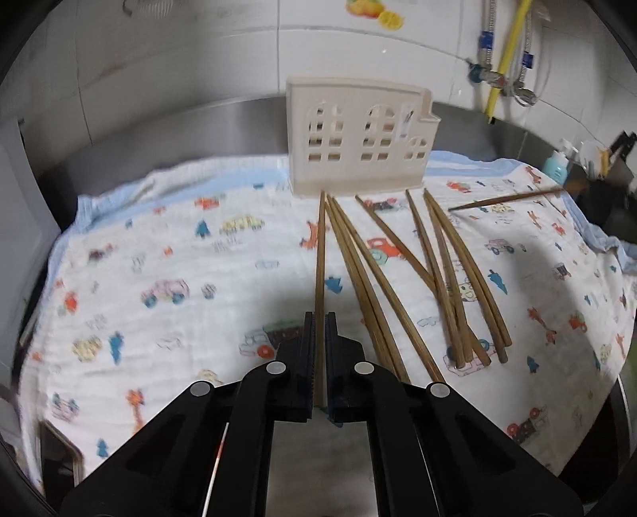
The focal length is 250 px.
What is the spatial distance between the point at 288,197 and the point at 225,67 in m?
0.221

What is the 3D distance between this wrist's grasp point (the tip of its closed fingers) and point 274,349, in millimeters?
58

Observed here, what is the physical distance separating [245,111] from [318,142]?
0.440 ft

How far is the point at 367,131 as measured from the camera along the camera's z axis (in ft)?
0.799

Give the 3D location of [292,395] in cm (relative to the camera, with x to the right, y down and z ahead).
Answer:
(-0.9, 4.5, 7.1)

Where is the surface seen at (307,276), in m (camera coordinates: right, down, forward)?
(-0.012, 0.016, 0.214)

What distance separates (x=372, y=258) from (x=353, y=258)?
0.057 feet

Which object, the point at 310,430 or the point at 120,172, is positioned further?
the point at 120,172

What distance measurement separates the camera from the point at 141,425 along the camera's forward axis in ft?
0.360

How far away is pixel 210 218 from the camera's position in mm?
265

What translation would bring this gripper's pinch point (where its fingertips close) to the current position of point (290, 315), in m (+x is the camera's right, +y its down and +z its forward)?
(-0.024, 0.010, 0.056)

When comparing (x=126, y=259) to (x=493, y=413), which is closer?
(x=493, y=413)

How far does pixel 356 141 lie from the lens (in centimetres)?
25.2

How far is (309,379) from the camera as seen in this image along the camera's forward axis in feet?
0.253

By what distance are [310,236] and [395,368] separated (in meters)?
0.149

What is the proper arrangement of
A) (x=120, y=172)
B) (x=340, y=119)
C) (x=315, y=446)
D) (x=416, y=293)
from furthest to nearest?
(x=120, y=172), (x=340, y=119), (x=416, y=293), (x=315, y=446)

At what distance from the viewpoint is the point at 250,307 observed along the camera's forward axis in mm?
189

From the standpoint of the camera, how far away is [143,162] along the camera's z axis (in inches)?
11.04

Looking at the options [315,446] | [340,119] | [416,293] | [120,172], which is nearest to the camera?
[315,446]

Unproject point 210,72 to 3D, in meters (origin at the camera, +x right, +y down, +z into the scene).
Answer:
(-0.156, -0.262, 0.248)

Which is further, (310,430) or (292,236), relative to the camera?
(292,236)

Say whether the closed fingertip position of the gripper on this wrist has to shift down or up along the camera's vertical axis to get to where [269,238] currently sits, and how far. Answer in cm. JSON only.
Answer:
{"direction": "up", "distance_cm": 5.4}

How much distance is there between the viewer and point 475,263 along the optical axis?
221 millimetres

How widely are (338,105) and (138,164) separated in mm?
305

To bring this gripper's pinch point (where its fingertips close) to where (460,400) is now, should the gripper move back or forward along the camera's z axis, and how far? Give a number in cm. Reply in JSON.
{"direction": "back", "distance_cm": 7.3}

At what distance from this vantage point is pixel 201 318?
0.587 feet

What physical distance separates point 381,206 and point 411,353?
0.182m
